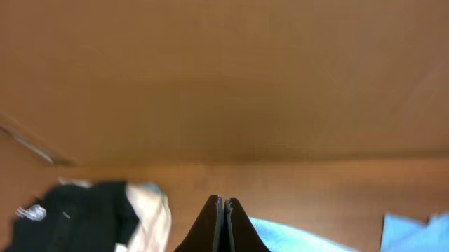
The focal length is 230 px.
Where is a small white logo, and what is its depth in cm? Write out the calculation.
Position in the image: (35, 213)
Opposite edges: (16, 212), (45, 212)
Size in pixels = 45 - 16 = 29 px
True size ≈ 5.4 cm
Distance = focal length × true size / size in pixels = 230 × 5.4 / 29 = 42.8 cm
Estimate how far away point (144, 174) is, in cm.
65.2
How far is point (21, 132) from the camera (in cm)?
52.2
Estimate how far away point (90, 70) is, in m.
0.360
